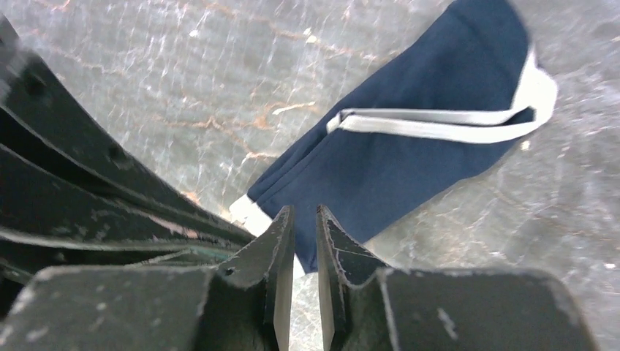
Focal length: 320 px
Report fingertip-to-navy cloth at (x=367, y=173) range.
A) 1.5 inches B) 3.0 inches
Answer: B
